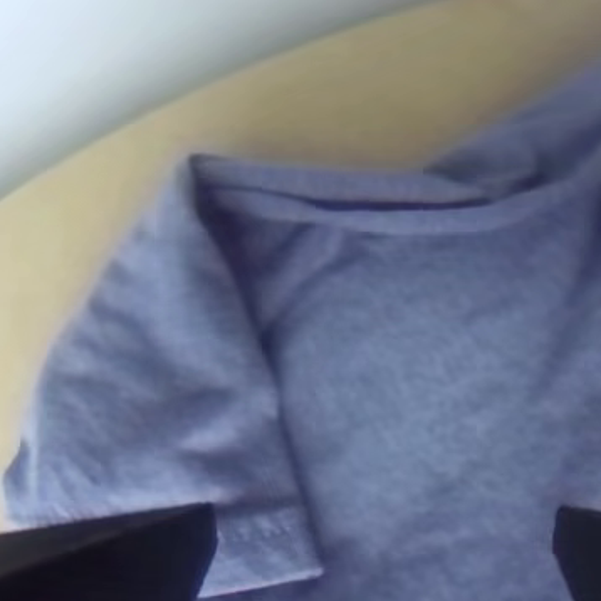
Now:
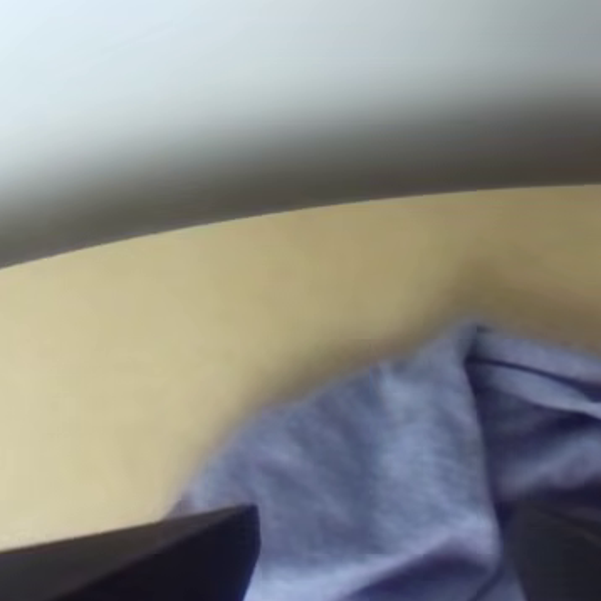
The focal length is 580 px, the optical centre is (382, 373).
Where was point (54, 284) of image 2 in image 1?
out of view
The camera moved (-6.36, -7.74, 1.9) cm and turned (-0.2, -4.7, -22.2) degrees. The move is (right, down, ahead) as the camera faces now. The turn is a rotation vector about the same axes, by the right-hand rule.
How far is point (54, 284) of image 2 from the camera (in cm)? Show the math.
Match in image 1: out of view, so can't triangulate
Depth by eye: about 19.3 cm
